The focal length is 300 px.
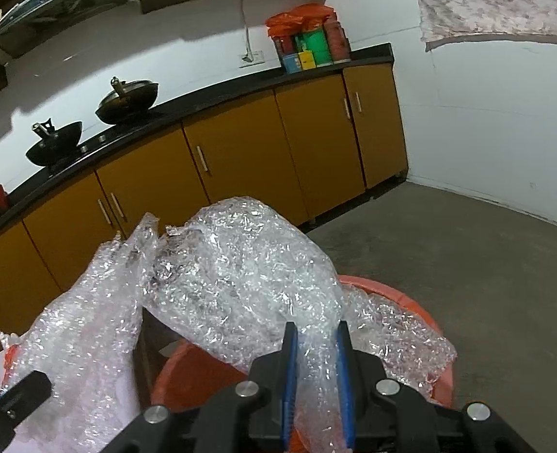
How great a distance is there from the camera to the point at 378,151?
1.520 meters

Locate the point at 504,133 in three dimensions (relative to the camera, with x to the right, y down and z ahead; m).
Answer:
(0.984, -0.455, 1.003)

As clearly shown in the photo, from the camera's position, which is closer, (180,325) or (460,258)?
(180,325)

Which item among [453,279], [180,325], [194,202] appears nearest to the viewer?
[180,325]

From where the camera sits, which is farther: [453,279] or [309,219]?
[309,219]

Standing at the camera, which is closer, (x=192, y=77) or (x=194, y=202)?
(x=194, y=202)

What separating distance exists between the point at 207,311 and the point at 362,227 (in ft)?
4.379

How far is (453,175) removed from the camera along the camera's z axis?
138.1 centimetres

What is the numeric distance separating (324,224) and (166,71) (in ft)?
4.095

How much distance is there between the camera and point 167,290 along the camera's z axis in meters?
0.143

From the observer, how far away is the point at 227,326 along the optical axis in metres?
0.123

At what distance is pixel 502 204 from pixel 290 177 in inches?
41.43

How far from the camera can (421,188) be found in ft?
5.193

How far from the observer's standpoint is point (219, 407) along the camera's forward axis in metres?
0.065

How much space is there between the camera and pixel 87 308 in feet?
0.489

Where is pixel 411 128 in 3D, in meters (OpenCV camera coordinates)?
(0.732, -0.576, 1.506)

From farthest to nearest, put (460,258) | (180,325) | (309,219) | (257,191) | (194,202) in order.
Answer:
(309,219)
(257,191)
(194,202)
(460,258)
(180,325)

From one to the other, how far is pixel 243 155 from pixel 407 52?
1.024 metres

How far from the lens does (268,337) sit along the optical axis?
115 millimetres

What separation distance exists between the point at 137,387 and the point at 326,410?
0.829 ft

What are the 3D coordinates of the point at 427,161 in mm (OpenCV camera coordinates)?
(825, -388, 1503)

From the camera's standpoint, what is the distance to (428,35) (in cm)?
107.7

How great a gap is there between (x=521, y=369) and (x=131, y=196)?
1.386m
